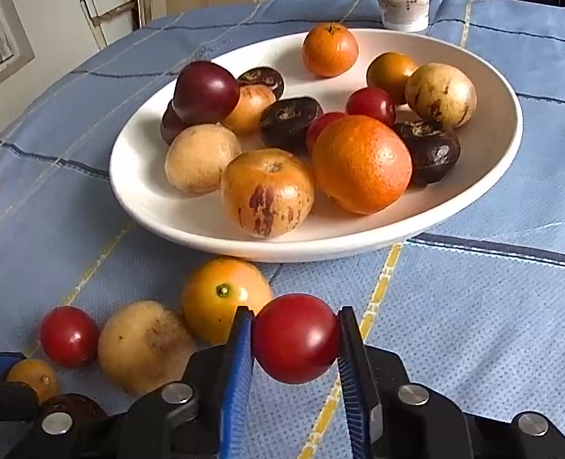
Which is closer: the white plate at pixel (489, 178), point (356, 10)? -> Looks like the white plate at pixel (489, 178).
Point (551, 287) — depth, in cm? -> It's roughly 15.1 cm from the lens.
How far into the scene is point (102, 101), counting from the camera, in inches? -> Maybe 16.3 in.
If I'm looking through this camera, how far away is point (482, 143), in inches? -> It's 7.8 in away.
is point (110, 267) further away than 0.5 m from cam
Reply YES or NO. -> NO.
